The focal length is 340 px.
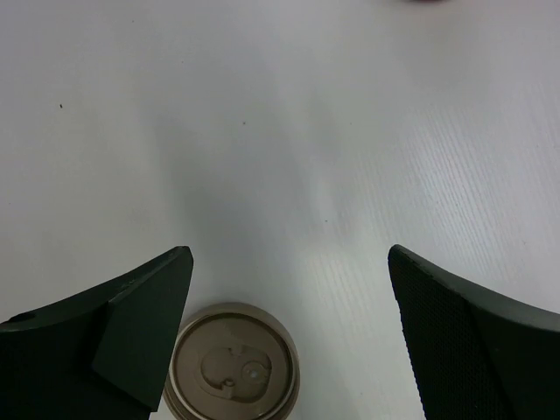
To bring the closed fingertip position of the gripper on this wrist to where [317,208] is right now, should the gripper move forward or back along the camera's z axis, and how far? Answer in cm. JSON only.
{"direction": "forward", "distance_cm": 13.3}

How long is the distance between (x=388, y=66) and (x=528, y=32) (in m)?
0.111

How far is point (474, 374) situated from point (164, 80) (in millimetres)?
282

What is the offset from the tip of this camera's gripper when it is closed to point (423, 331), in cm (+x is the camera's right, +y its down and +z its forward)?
(4.4, 2.0, -4.0)

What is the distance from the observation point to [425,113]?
27.3 cm

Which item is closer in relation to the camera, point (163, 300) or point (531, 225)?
point (163, 300)

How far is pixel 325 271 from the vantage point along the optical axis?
28.7 centimetres

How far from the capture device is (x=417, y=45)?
268 millimetres

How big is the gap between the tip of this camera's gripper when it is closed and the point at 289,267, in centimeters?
14.1

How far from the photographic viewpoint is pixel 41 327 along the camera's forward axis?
62 millimetres

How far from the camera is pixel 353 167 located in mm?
278

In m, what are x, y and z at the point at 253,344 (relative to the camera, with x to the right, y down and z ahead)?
(-0.026, 0.112, 0.285)

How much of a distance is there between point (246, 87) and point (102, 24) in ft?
0.416

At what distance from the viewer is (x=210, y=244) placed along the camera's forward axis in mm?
287

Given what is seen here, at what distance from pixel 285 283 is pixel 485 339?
0.221 m

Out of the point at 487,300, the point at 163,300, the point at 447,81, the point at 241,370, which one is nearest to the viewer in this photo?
the point at 487,300

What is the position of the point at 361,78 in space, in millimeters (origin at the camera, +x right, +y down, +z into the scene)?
(62, -106, 272)

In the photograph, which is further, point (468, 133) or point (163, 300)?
point (468, 133)

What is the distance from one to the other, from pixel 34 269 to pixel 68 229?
4.8cm

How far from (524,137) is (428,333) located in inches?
9.61

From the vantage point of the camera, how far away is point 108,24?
0.896ft

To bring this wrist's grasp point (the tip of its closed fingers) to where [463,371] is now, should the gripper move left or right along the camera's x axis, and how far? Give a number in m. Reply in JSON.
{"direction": "right", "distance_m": 0.043}

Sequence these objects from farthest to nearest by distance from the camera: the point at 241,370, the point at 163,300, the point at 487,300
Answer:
the point at 241,370, the point at 163,300, the point at 487,300

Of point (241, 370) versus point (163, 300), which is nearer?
point (163, 300)

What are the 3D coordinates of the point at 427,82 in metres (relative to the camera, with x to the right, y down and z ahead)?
(0.114, -0.102, 0.271)

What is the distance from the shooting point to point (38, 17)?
27.4cm

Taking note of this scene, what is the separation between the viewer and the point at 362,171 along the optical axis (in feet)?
0.913
